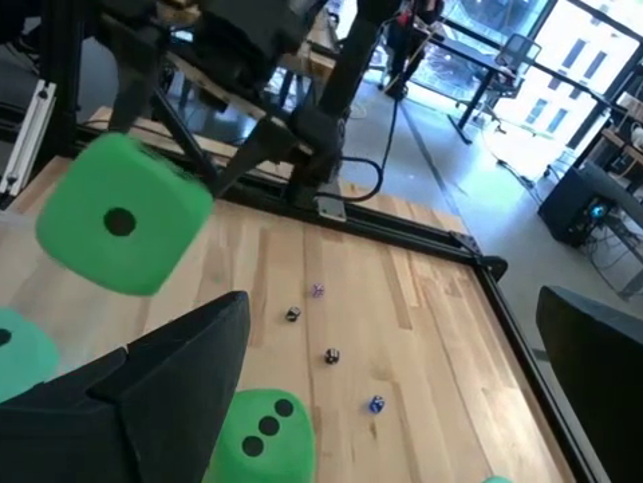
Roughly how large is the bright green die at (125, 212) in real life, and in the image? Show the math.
True span ≈ 8.1 cm
Edges: (83, 276), (161, 159)
Span in pixels = √((161 - 83)² + (276 - 159)²) = 141 px
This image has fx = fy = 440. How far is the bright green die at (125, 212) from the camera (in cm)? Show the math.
Depth = focal length · true span / span in pixels = 440 · 8.1 / 141 = 25.3 cm
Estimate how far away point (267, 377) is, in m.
0.481
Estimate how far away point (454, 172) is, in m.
3.956
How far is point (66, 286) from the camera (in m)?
0.466
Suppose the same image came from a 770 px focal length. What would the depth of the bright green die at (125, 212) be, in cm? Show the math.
Depth = focal length · true span / span in pixels = 770 · 8.1 / 141 = 44.2 cm
